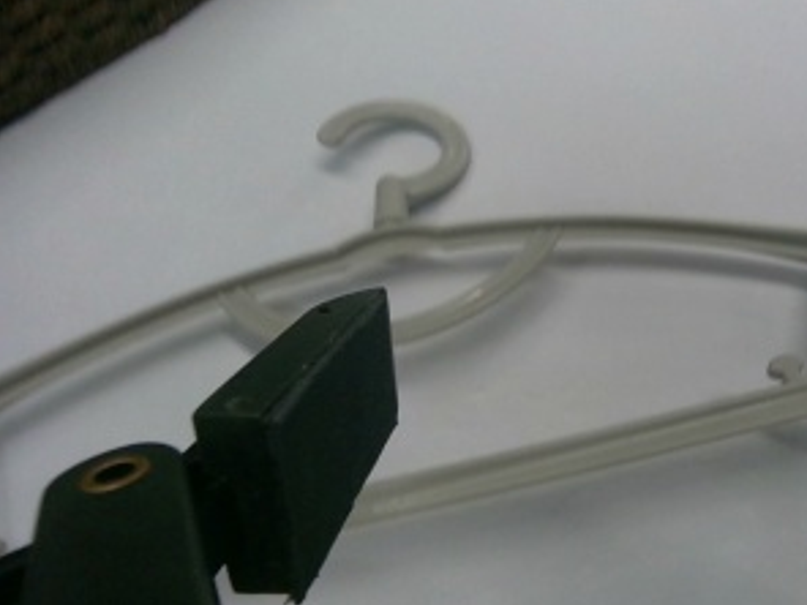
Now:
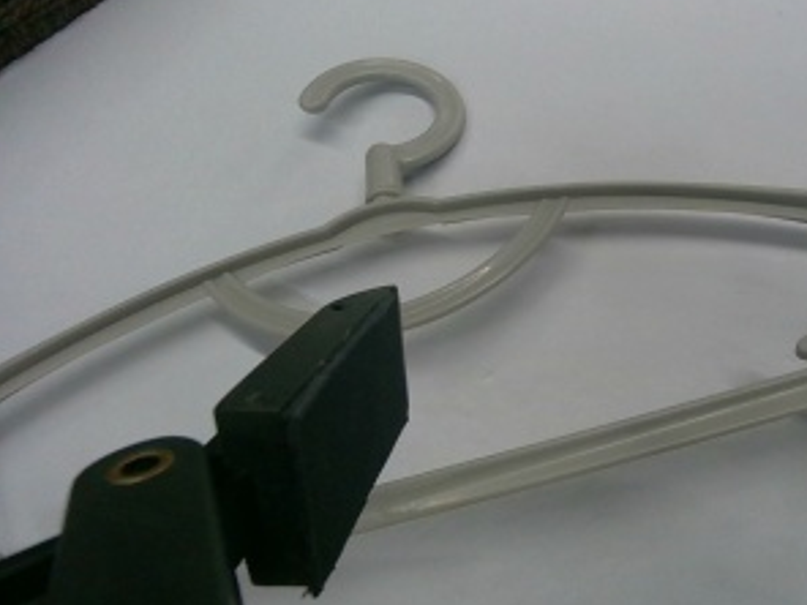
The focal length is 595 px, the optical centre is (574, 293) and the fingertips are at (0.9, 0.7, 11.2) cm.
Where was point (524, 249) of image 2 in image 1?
[518, 273]
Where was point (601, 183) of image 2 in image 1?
[592, 218]
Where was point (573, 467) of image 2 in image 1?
[554, 475]
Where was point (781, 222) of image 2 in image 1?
[759, 257]
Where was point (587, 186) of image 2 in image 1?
[580, 218]
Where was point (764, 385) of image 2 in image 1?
[737, 399]
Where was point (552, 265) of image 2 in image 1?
[543, 291]
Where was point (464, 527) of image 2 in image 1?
[447, 533]
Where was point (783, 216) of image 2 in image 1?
[762, 252]
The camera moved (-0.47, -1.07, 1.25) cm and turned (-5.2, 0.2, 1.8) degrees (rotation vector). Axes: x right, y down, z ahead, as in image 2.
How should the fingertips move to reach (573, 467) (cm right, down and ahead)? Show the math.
Same point in image 1: (554, 475)
Lens distortion: small
With the camera's turn undone = (554, 475) rotated by (5.2, -0.2, -1.8) degrees = (557, 418)
Shift in y = 418 - 467 = -49 px
Pixels from centre = 418 - 293 = 125 px
Depth = (focal length * move down - pixels from centre * move ahead) / shift = (595 * (-1.07) - 125 * 1.25) / (-49) = (-636.65 - 156.25) / (-49) = -792.9 / (-49) = 16.2 cm
Right of the camera = (x - centre x) * depth / focal length = (573 - 574) * 16.2 / 595 = 0.0 cm
Down from the camera = (y - centre y) * depth / focal length = (467 - 293) * 16.2 / 595 = 4.7 cm
Offset = (right, down, depth) - fingertips = (0.0, 4.7, 16.2) - (0.9, 0.7, 11.2) = (-0.9, 4.0, 5.0) cm
Would the fingertips close on that exact spot? no
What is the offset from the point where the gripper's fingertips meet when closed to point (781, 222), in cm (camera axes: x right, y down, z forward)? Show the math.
Same point in image 1: (759, 257)
Lens distortion: small
With the camera's turn undone = (759, 257) rotated by (5.2, -0.2, -1.8) degrees = (756, 197)
Shift in x = 756 - 781 = -25 px
Pixels from centre = 756 - 574 = 182 px
Depth = (focal length * move right - pixels from centre * move ahead) / shift = (595 * (-0.47) - 182 * 1.25) / (-25) = (-279.65 - 227.5) / (-25) = -507.15 / (-25) = 20.3 cm
Right of the camera = (x - centre x) * depth / focal length = (781 - 574) * 20.3 / 595 = 7.1 cm
Down from the camera = (y - centre y) * depth / focal length = (222 - 293) * 20.3 / 595 = -2.4 cm
Offset = (right, down, depth) - fingertips = (7.1, -2.4, 20.3) - (0.9, 0.7, 11.2) = (6.2, -3.1, 9.1) cm
Would the fingertips close on that exact spot? no
